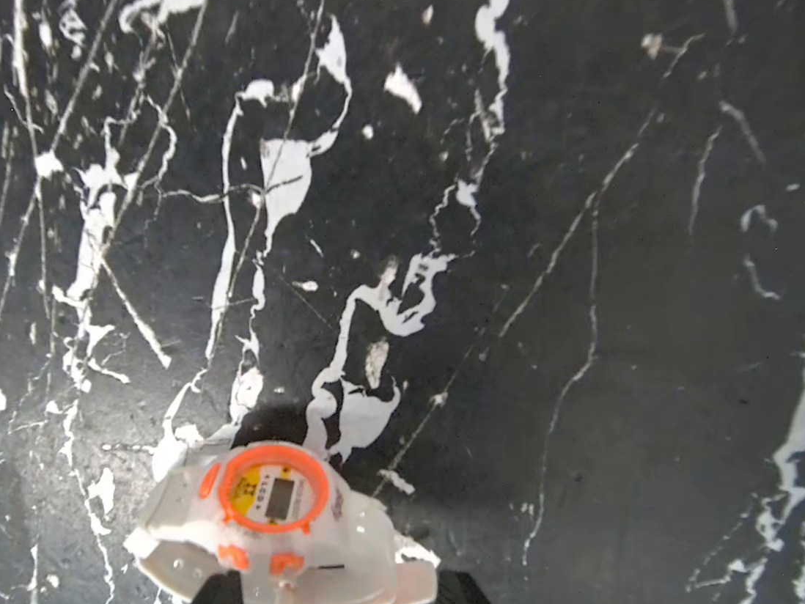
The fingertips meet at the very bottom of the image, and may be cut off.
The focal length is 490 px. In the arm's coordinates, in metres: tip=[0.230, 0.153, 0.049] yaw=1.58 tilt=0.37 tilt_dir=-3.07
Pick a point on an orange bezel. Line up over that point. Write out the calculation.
Orange bezel: pixel (274, 519)
Spot straight below the gripper: (349, 547)
Error right in the image ≈ -0.016 m
Error up in the image ≈ 0.007 m
Image right, in the arm's axes = (cos(yaw), sin(yaw)) = (cos(1.58), sin(1.58)) = (-0.009, 1.000)
Image up, in the arm's axes = (-sin(yaw), cos(yaw)) = (-1.000, -0.009)
Move = error right × image right + error up × image up = -0.016 × (-0.009, 1.000) + 0.007 × (-1.000, -0.009) = (-0.007, -0.016) m
Target = tip + move = (0.230, 0.153) + (-0.007, -0.016) = (0.223, 0.137) m
Distance to move = √((-0.007)² + (-0.016)²) = 0.017 m
Lined up before the move (within 0.02 m)? 0.017 < 0.02, so yes
